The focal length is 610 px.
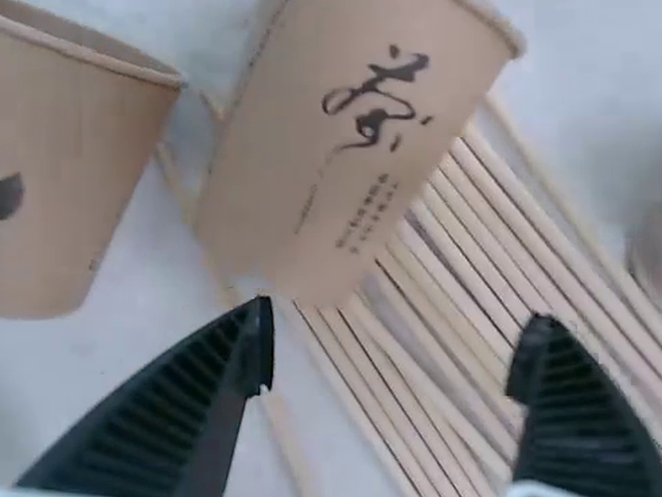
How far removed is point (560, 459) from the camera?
90mm

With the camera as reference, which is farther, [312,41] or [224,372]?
[312,41]

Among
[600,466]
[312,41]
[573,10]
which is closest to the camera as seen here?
[600,466]

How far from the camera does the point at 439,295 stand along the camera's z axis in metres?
0.227

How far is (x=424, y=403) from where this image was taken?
0.751 ft

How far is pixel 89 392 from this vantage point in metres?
0.249

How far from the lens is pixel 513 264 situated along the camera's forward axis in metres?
0.222

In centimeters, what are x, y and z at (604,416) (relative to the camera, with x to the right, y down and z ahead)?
(4.3, 2.6, 9.9)

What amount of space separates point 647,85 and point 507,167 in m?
0.052

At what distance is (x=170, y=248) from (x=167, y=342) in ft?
0.125

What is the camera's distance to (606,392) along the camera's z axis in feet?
0.346

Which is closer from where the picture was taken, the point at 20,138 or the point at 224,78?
the point at 20,138

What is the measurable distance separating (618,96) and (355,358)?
130 millimetres

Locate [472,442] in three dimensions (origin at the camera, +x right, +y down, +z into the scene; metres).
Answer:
(0.051, 0.070, 0.228)

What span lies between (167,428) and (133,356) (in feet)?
0.526

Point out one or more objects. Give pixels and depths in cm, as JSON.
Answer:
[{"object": "upright paper cup", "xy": [365, 124], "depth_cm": 16.8}, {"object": "chopsticks", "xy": [499, 287], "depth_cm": 22.4}]

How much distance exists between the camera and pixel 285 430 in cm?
23.8

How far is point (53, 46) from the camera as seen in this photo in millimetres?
154
